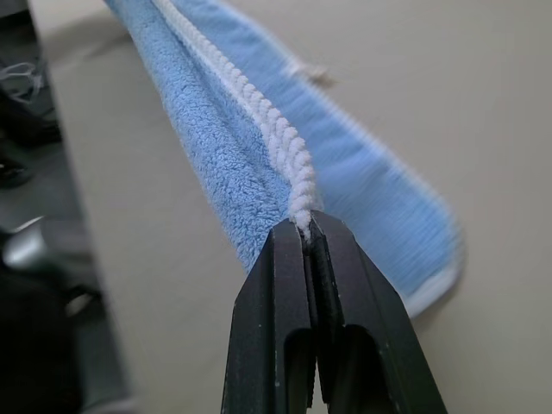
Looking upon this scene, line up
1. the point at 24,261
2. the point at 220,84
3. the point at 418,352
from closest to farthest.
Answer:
1. the point at 418,352
2. the point at 220,84
3. the point at 24,261

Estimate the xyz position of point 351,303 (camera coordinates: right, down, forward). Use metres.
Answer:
(0.014, 0.017, 0.061)

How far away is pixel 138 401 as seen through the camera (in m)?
0.166

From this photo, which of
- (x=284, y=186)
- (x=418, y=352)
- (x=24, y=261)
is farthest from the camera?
(x=24, y=261)

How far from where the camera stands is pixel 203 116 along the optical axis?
15.9 cm

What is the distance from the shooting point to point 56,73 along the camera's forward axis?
14.71 inches

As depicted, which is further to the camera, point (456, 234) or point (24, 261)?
point (24, 261)

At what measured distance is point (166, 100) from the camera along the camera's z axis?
0.630 feet

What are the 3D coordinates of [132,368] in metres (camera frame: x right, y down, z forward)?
(-0.072, 0.085, 0.176)

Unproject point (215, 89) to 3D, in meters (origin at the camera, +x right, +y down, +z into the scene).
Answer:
(-0.030, -0.062, 0.180)

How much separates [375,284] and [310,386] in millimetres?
23

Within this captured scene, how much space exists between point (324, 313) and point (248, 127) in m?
0.098

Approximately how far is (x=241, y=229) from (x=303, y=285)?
0.050 m

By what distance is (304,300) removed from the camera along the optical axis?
61 millimetres

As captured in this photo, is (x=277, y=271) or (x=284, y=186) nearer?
(x=277, y=271)

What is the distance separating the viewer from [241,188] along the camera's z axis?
12.0cm

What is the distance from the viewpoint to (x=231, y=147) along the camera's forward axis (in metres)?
0.139

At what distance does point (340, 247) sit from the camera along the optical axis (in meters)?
0.072

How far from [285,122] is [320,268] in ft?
0.245

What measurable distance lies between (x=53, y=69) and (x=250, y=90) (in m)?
0.343

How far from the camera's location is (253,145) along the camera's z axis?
13.9 centimetres

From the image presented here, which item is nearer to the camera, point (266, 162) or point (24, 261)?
point (266, 162)

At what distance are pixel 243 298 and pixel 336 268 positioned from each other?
19mm
